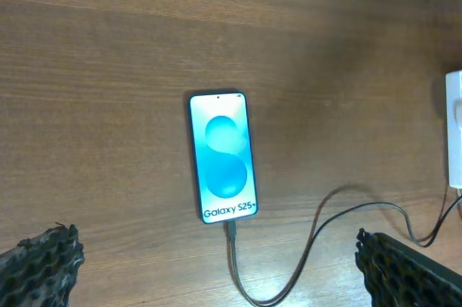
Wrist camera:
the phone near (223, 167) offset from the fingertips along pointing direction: 0.26 m.
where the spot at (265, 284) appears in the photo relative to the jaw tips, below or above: Below.
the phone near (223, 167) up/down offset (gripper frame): 0.13 m down.
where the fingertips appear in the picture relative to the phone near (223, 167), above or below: Below.
